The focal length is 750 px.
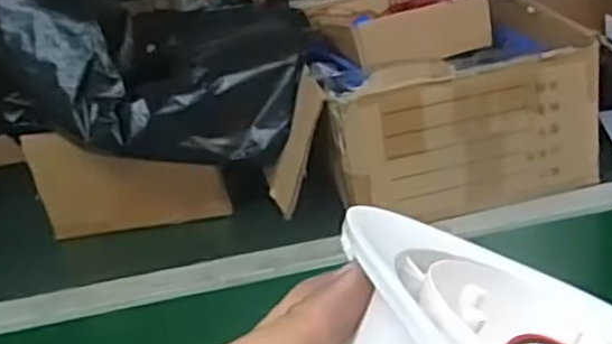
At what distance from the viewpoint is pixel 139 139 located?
29.82 inches

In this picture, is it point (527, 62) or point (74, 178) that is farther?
point (74, 178)

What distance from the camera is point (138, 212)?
938 millimetres

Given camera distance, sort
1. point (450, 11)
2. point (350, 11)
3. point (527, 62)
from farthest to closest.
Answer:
point (350, 11), point (450, 11), point (527, 62)

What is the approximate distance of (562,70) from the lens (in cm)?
76.2

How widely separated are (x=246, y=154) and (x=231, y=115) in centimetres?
4.7

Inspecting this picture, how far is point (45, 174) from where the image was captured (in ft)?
2.936

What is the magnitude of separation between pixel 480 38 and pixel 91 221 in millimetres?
529

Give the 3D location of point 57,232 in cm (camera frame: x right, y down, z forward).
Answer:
(-29.6, 7.2, 92.5)

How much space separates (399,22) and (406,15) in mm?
14

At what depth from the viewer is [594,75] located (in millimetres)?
768

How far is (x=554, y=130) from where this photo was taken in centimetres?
79.0

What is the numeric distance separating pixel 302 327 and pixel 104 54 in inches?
26.25

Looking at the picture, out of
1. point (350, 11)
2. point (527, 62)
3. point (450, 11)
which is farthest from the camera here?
point (350, 11)

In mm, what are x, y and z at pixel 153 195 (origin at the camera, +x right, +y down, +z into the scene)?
(-185, 28, 929)

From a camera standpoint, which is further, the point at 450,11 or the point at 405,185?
the point at 450,11

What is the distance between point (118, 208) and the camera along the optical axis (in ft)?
3.057

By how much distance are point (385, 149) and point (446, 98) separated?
3.27 inches

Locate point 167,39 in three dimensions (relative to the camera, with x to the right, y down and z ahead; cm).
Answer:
(-18.7, -18.0, 103.0)

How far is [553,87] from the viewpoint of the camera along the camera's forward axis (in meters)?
0.772

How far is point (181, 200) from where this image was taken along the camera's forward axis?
0.930 metres

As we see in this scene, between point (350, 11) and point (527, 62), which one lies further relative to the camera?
point (350, 11)

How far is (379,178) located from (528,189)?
173mm
